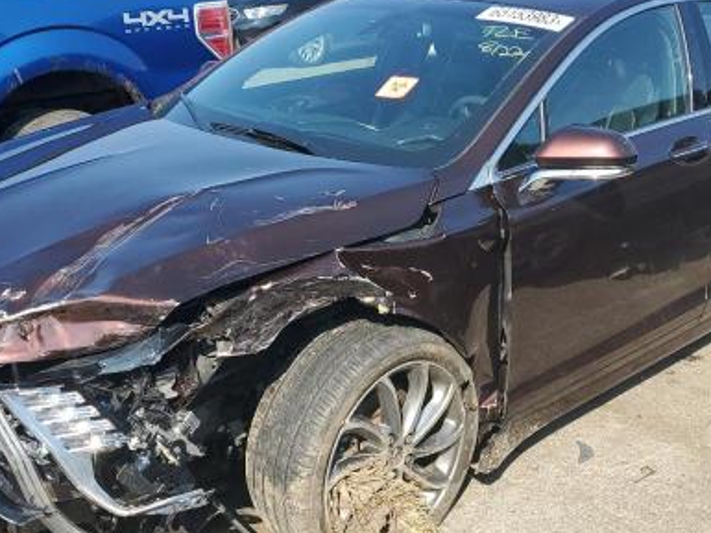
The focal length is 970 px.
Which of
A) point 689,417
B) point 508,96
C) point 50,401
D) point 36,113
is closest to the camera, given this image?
point 50,401

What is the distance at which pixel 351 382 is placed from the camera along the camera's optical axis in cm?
272

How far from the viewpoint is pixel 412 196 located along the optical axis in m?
2.94

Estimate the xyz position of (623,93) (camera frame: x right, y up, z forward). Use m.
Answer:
(0.98, 0.64, 3.58)

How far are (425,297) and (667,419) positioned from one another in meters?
1.61

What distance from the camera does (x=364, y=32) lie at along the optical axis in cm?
388

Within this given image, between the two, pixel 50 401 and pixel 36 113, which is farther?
pixel 36 113

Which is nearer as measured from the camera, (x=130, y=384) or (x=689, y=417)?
(x=130, y=384)

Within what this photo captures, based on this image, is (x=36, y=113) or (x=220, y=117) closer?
(x=220, y=117)

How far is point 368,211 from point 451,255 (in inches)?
11.9

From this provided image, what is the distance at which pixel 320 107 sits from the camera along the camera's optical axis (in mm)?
3569

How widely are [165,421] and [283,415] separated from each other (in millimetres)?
342

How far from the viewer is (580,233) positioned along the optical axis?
3307 millimetres

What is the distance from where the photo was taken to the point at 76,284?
2.48 meters

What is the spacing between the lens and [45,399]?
241cm

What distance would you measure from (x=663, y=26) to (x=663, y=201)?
715 millimetres

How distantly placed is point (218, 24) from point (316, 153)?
332cm

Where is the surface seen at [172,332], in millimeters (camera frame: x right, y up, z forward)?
(-480, -174, 2538)

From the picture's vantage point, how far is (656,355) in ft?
13.0

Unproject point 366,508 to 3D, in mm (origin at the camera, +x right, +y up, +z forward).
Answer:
(33, -725, 2903)

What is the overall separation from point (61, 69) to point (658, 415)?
366cm

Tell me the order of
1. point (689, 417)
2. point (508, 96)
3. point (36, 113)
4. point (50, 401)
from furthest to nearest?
point (36, 113)
point (689, 417)
point (508, 96)
point (50, 401)

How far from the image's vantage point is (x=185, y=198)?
2.83m
